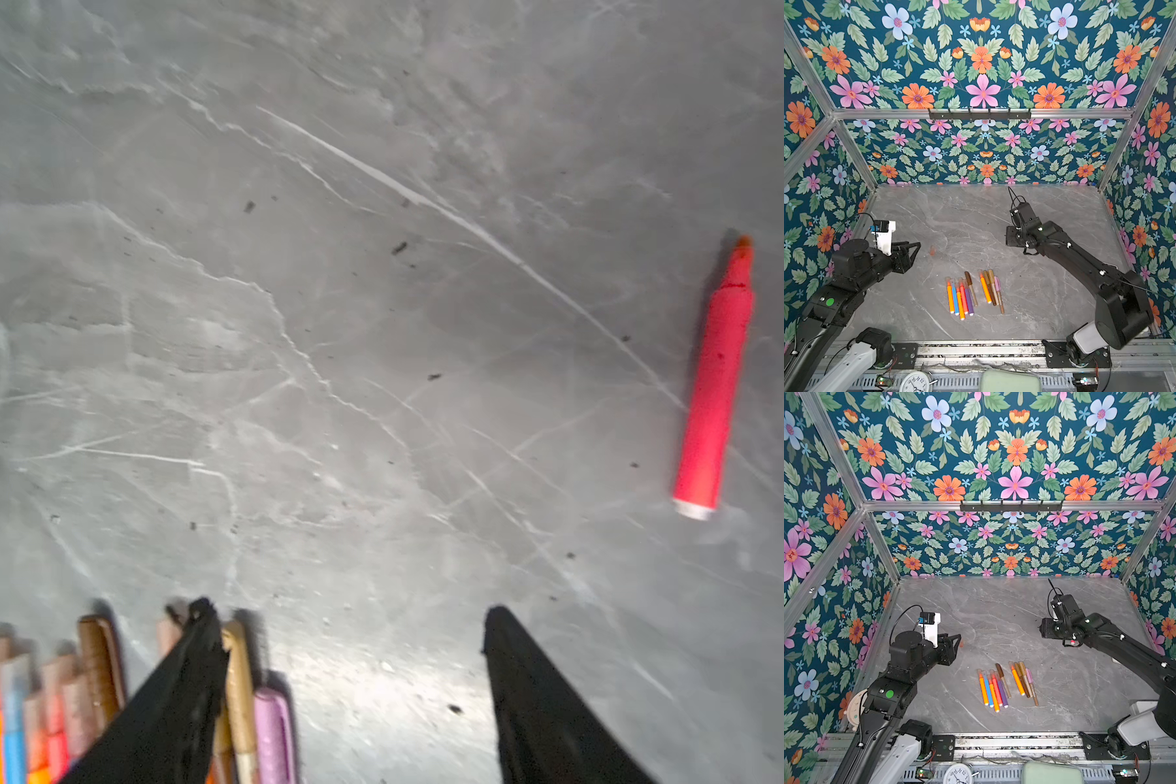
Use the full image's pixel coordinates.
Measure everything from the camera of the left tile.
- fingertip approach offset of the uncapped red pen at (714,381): 11 centimetres
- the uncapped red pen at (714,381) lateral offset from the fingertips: 16 centimetres to the right
